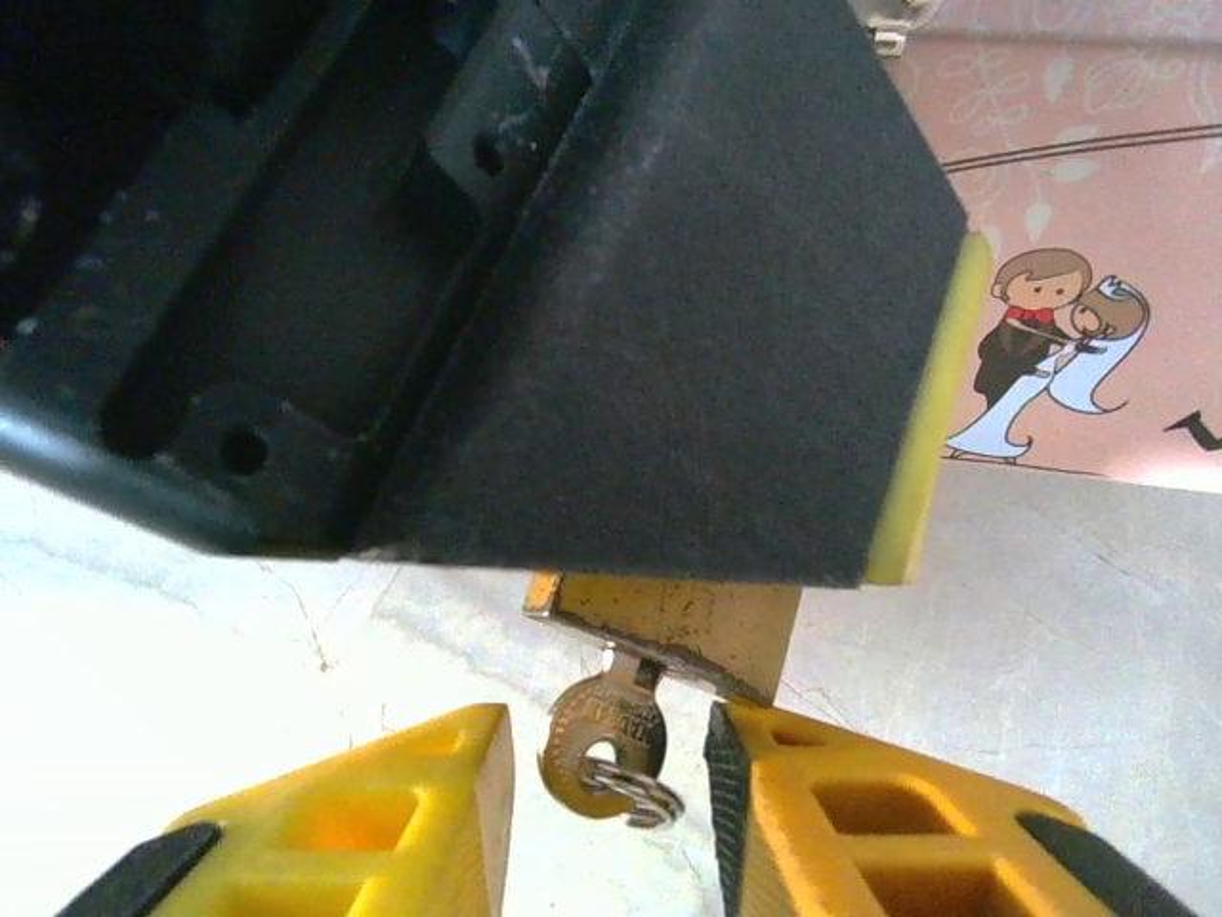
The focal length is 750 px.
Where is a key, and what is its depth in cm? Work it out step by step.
Pixel: (608, 707)
Endpoints: (596, 675), (610, 817)
Span in pixels = √((610 − 596)² + (817 − 675)²) = 143 px
Actual span ≈ 1.4 cm
Distance = focal length × actual span ÷ span in pixels = 750 × 1.4 ÷ 143 = 7.3 cm
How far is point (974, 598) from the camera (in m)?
0.186
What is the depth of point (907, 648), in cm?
17.9
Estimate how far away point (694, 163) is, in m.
0.050
